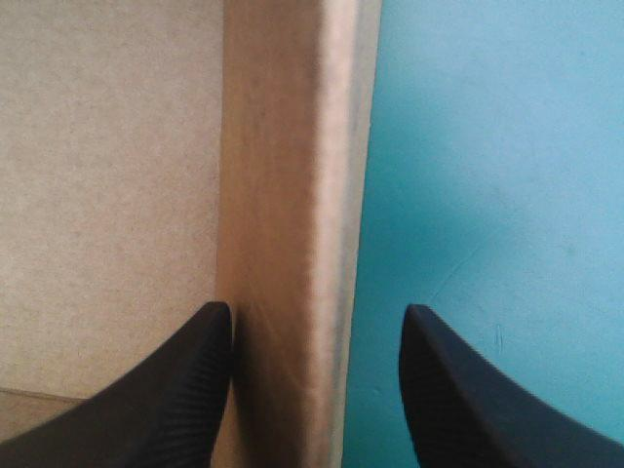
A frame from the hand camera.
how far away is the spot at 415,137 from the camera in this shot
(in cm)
15.6 cm
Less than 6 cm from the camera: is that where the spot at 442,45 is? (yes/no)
no
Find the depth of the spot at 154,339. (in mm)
180 mm
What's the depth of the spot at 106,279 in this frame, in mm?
179 mm
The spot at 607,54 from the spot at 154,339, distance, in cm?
17.7 cm
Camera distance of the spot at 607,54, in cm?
14.3 cm
